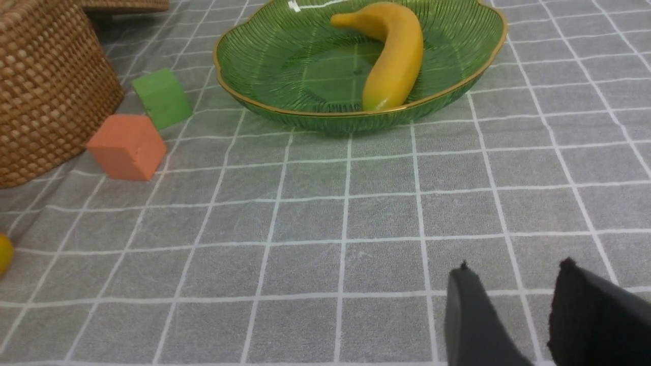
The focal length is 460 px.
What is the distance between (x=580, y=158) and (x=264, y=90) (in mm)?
269

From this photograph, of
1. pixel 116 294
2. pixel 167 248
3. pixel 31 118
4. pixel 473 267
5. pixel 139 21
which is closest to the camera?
pixel 473 267

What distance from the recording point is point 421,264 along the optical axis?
0.878ft

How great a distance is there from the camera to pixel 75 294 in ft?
0.942

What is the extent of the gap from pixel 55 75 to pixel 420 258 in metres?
0.317

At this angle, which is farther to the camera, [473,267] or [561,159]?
[561,159]

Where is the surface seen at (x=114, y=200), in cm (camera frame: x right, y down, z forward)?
(-16.6, 0.7, 34.8)

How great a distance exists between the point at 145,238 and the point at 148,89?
5.74 inches

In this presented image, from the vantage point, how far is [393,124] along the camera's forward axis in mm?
346

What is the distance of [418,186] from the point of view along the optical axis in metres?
0.315

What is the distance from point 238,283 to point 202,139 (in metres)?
0.160

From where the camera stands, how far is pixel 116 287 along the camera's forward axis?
0.940ft

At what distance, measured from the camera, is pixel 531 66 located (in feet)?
1.320

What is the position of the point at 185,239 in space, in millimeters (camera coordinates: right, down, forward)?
(-100, 32, 309)

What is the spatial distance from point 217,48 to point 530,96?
0.266m

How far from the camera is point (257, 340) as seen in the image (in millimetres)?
247

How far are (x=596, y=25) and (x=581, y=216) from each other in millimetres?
255

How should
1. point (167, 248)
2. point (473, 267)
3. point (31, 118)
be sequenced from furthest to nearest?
point (31, 118) → point (167, 248) → point (473, 267)

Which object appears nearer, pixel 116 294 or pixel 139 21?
pixel 116 294

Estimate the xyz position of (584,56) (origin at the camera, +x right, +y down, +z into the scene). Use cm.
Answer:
(21.6, -11.7, 40.2)

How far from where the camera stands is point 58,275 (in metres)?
0.301

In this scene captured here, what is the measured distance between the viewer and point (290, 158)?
1.167 ft

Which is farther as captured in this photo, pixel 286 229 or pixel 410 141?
pixel 410 141
